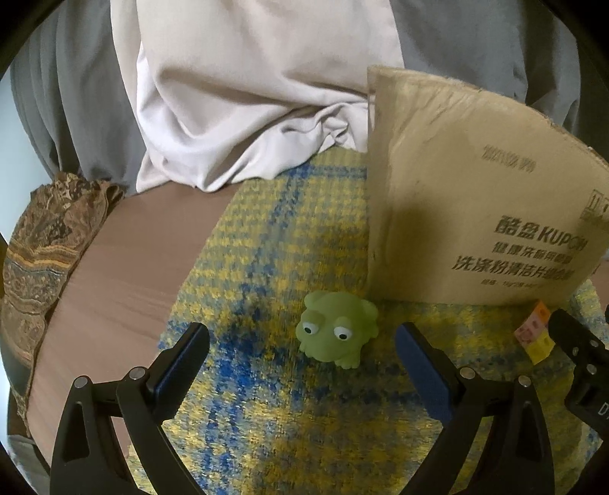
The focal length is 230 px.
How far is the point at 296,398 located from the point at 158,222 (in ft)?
1.00

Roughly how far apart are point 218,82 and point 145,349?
0.31 meters

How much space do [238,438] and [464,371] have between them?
135 millimetres

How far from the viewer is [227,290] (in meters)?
0.20

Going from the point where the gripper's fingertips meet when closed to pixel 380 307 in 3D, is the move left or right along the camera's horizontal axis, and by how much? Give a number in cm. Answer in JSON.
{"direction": "right", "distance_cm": 6.0}

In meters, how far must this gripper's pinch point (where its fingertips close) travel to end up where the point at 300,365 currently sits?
0.04

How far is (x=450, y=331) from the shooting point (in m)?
0.14

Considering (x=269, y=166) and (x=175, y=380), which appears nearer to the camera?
(x=175, y=380)

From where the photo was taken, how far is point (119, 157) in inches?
15.97

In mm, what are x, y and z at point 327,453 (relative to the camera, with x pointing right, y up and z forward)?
(16, -117, 104)

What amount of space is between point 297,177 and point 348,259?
0.538 feet

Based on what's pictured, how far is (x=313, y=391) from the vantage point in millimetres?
133

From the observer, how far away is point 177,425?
0.12 metres

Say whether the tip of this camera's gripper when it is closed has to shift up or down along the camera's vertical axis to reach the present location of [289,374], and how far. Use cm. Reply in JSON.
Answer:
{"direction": "down", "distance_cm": 4.3}

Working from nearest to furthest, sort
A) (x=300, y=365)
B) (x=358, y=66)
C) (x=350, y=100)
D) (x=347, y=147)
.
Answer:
(x=300, y=365), (x=358, y=66), (x=350, y=100), (x=347, y=147)

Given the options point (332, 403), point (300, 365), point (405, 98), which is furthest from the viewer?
point (300, 365)

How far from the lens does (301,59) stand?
240 mm

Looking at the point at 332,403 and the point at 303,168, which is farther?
the point at 303,168

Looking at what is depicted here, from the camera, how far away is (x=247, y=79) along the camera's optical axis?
0.23 meters

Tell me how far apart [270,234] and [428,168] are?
177mm

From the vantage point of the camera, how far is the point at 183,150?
25.6 cm

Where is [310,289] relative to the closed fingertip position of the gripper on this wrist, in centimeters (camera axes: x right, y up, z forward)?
(0.8, 1.0, 5.7)

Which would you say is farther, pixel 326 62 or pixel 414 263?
pixel 326 62

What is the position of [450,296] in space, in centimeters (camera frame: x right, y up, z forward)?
(11.0, -2.7, 14.5)

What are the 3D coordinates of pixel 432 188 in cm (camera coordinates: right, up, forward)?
(5.9, 3.1, 9.0)

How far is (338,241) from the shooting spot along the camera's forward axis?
8.62 inches

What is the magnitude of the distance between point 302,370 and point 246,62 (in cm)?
33.3
